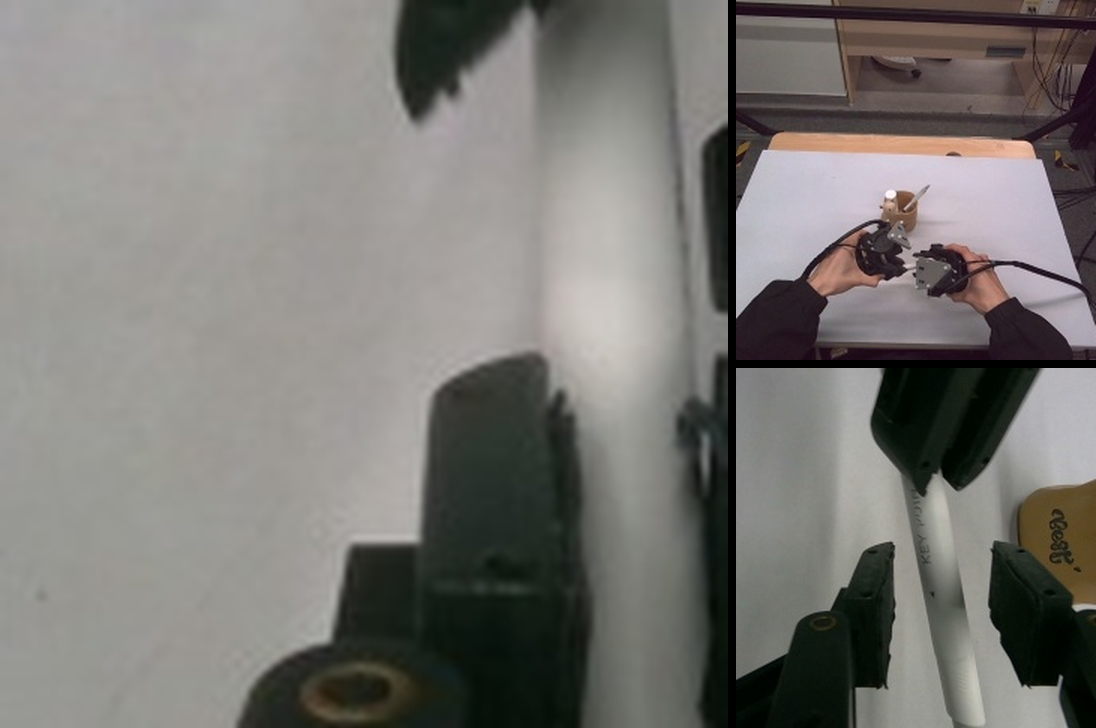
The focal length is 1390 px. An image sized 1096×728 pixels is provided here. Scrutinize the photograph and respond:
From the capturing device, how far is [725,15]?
0.185 meters

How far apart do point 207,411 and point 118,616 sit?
0.028 metres

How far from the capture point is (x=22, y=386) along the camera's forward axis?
7.16 inches

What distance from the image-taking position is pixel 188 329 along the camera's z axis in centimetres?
18.2

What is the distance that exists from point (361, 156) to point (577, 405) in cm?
9.4

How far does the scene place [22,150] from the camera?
0.189m

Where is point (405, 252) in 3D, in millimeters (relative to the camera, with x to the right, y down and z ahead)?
(6, -14, 181)

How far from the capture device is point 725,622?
90mm

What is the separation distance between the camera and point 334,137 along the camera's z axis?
186mm

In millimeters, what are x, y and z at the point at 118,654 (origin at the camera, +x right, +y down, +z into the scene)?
(-30, 36, 173)

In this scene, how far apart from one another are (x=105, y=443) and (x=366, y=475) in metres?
0.034

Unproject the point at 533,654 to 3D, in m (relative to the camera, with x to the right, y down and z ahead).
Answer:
(0.010, 0.016, 0.077)

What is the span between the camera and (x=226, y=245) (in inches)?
7.24

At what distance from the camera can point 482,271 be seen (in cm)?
18.0

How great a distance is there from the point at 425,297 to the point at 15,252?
0.054 meters

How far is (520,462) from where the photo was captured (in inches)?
3.51

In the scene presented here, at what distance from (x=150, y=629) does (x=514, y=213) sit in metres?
0.070

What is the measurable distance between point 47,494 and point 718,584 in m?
0.108
